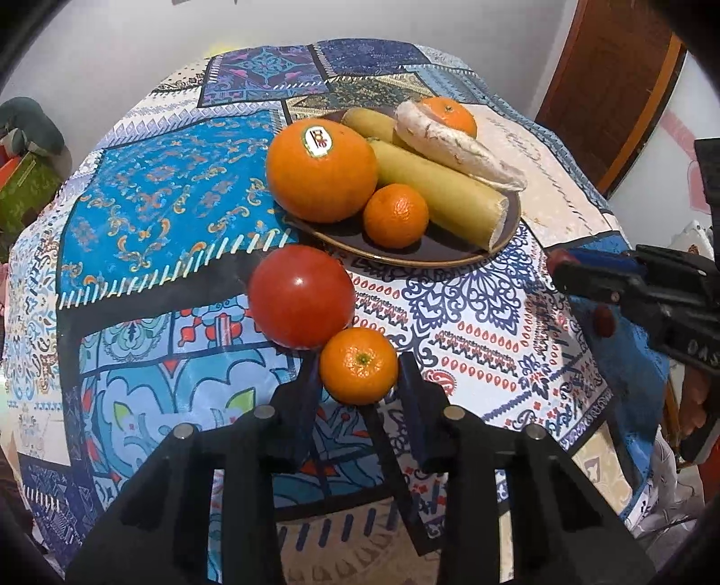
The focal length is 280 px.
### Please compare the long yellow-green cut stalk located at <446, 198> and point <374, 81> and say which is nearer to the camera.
the long yellow-green cut stalk located at <446, 198>

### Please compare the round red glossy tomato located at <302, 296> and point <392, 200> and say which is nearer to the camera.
the round red glossy tomato located at <302, 296>

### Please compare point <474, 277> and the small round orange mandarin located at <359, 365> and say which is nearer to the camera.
the small round orange mandarin located at <359, 365>

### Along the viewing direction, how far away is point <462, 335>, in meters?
approximately 0.144 m

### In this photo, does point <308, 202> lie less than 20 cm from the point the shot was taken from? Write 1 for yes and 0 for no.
1

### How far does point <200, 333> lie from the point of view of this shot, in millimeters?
approximately 131 mm

